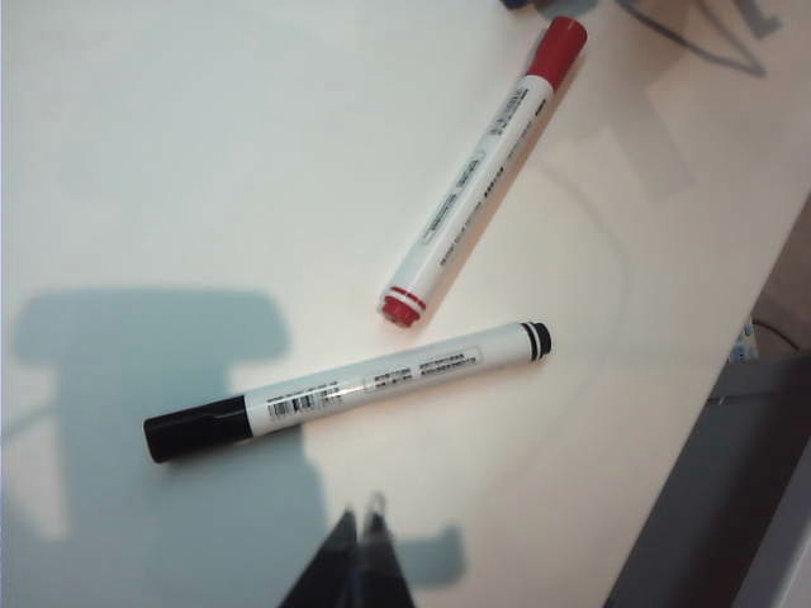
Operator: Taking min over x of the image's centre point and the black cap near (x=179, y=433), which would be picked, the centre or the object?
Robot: the object
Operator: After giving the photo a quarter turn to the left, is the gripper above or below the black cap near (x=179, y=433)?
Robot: above
